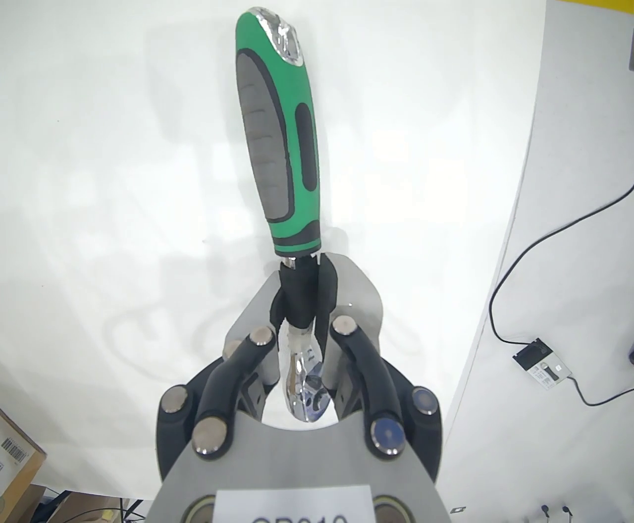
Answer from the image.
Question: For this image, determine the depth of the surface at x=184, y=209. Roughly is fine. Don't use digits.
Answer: five inches

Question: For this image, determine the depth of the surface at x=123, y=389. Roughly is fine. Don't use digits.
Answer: seven inches

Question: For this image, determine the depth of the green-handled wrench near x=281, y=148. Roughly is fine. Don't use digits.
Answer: three inches

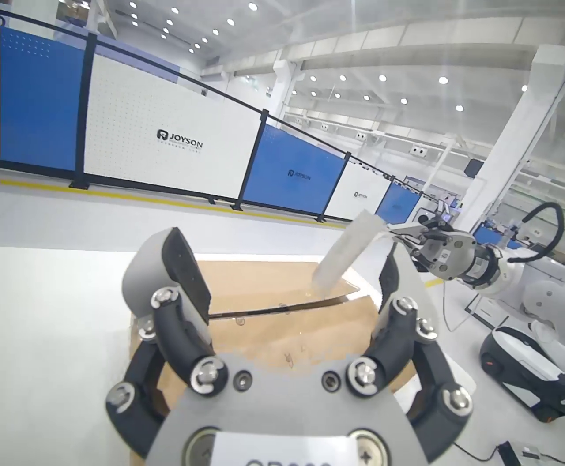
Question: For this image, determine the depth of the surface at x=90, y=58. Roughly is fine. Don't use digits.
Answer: fifty-five inches

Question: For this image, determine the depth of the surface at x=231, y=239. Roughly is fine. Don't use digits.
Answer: seventy-nine inches

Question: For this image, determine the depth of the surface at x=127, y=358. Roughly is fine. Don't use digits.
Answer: twelve inches

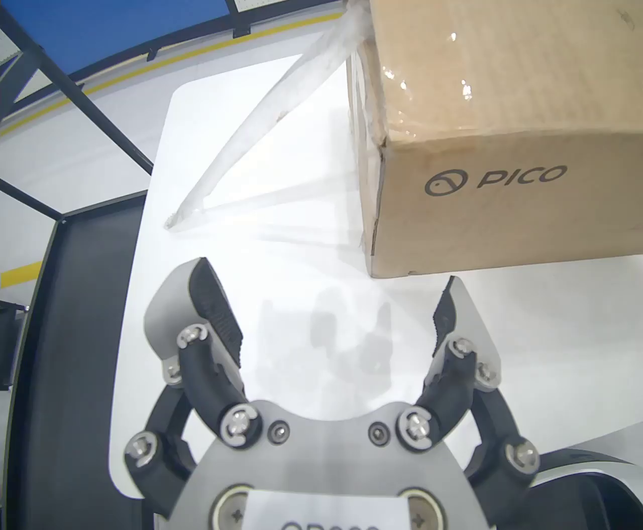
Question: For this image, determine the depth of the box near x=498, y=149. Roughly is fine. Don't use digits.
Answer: four inches

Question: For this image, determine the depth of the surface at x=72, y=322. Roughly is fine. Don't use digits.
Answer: twenty inches

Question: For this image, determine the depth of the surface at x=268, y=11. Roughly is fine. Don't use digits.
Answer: sixty-four inches

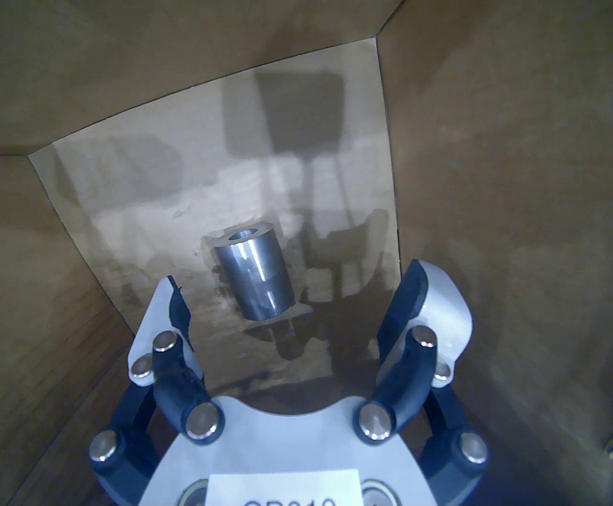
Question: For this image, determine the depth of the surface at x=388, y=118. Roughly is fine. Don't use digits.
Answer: five inches

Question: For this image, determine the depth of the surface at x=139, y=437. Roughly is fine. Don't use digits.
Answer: three inches

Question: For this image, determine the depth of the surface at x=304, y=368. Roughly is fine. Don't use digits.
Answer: eight inches

